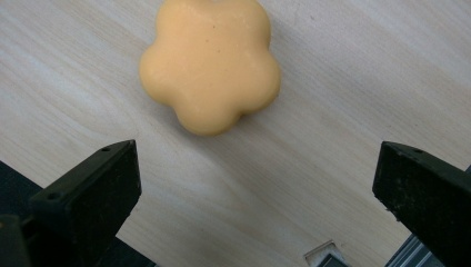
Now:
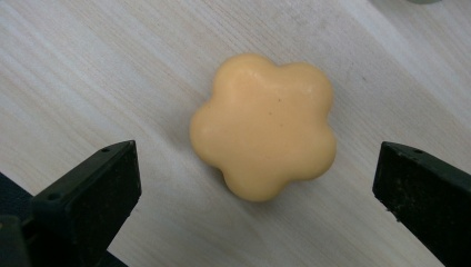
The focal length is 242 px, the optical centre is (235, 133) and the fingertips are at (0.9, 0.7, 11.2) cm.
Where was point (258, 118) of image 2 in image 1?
[196, 47]
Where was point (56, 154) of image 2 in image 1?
[33, 126]
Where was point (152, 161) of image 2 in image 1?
[119, 121]
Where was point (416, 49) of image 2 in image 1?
out of view
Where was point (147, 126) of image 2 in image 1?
[110, 87]
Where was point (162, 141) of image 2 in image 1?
[126, 100]
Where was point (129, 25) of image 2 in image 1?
out of view
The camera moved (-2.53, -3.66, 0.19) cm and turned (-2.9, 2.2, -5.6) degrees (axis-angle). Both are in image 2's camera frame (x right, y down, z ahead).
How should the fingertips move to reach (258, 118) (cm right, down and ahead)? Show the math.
Match in image 1: (196, 47)
Lens distortion: small
Corrected for the turn = (196, 47) rotated by (2.9, -2.2, 5.6) degrees = (195, 28)
Disparity in y = 28 - 118 = -90 px
Pixels from centre = 28 - 133 = -105 px
Depth = (focal length × move down - pixels from centre × move ahead) / disparity = (242 × (-3.66) - (-105) × 0.19) / (-90) = (-885.72 - (-19.95)) / (-90) = -865.77 / (-90) = 9.6 cm
Right of the camera = (x - centre x) × depth / focal length = (258 - 235) × 9.6 / 242 = 0.9 cm
Down from the camera = (y - centre y) × depth / focal length = (118 - 133) × 9.6 / 242 = -0.6 cm
From the fingertips = (right, down, depth) - fingertips = (0.9, -0.6, 9.6) - (0.9, 0.7, 11.2) = (0.0, -1.3, -1.6) cm
Between the fingers? maybe
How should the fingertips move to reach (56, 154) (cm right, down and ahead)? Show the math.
Match in image 1: (33, 126)
Lens distortion: small
Corrected for the turn = (33, 126) rotated by (2.9, -2.2, 5.6) degrees = (18, 92)
Disparity in y = 92 - 154 = -62 px
Pixels from centre = 92 - 133 = -41 px
Depth = (focal length × move down - pixels from centre × move ahead) / disparity = (242 × (-3.66) - (-41) × 0.19) / (-62) = (-885.72 - (-7.79)) / (-62) = -877.93 / (-62) = 14.2 cm
Right of the camera = (x - centre x) × depth / focal length = (56 - 235) × 14.2 / 242 = -10.5 cm
Down from the camera = (y - centre y) × depth / focal length = (154 - 133) × 14.2 / 242 = 1.2 cm
From the fingertips = (right, down, depth) - fingertips = (-10.5, 1.2, 14.2) - (0.9, 0.7, 11.2) = (-11.4, 0.5, 3.0) cm
Between the fingers? no
